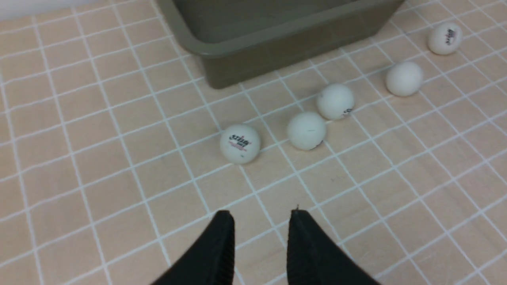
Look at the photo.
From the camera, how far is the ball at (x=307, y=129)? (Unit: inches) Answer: 13.4 in or so.
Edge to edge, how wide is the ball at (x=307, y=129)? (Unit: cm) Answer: Around 3.8 cm, I'd say.
